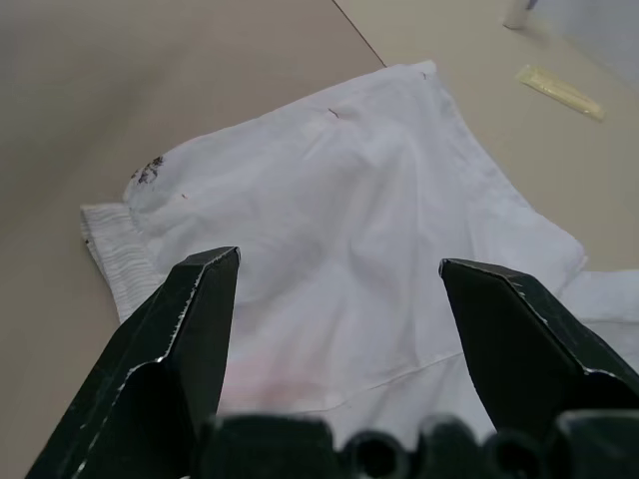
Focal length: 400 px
the shorts @ 149,170 depth estimate (inches) ... 10.7
lens-to-surface at 87,267 distance (inches) ... 8.6
range to the surface at 298,385 (inches) ... 7.9
the surface at 410,173 depth (from camera) (inches) ... 12.7
